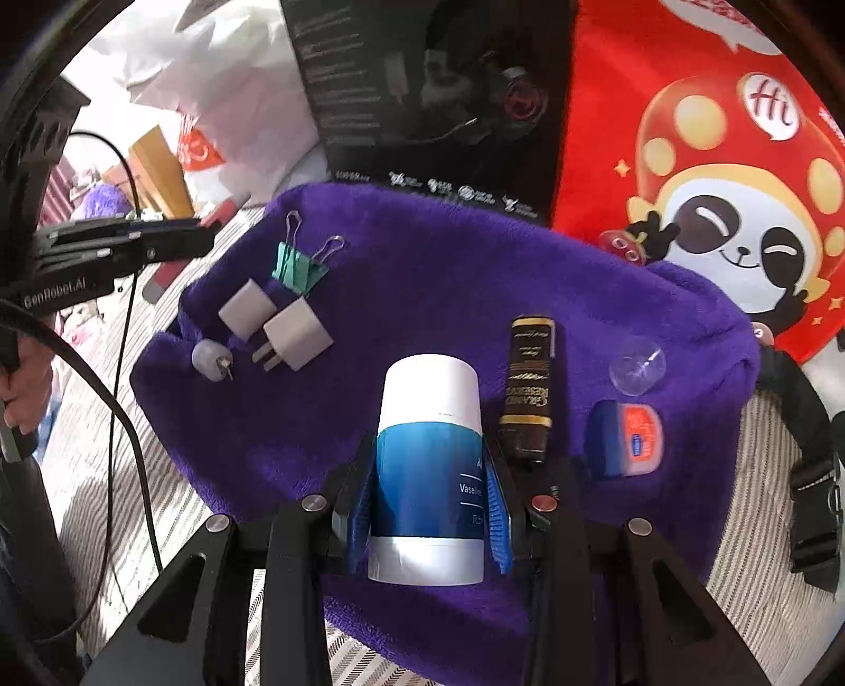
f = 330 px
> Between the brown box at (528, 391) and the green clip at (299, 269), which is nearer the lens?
the brown box
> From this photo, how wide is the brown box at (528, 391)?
around 2.1 cm
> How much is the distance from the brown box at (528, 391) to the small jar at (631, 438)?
around 5.2 cm
